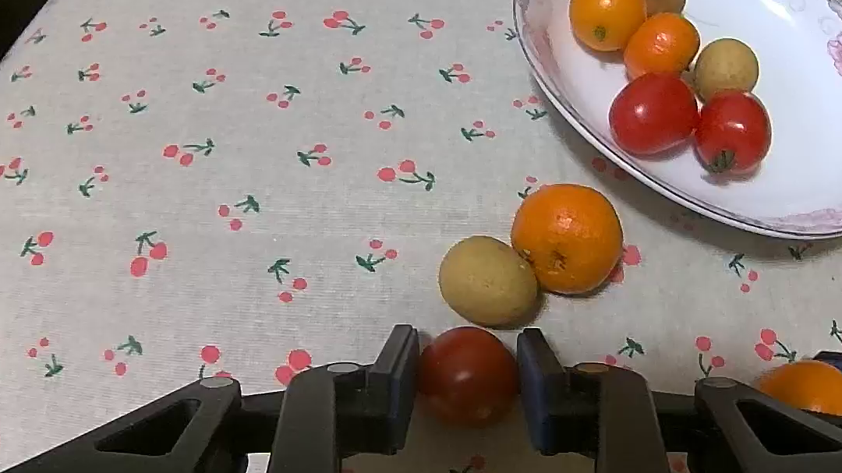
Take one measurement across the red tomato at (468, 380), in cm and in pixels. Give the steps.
Real size ≈ 2.6 cm
Opposite edges: (468, 326), (468, 426)
Size in the image = 426 - 326 = 100 px
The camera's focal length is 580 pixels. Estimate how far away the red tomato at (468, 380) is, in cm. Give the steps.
Depth = focal length × real size / size in the image = 580 × 2.6 / 100 = 15.1 cm
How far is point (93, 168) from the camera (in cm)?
18.6
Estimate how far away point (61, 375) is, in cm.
14.8
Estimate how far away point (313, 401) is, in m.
0.090
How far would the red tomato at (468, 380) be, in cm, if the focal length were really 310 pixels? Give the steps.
Depth = focal length × real size / size in the image = 310 × 2.6 / 100 = 8.1 cm
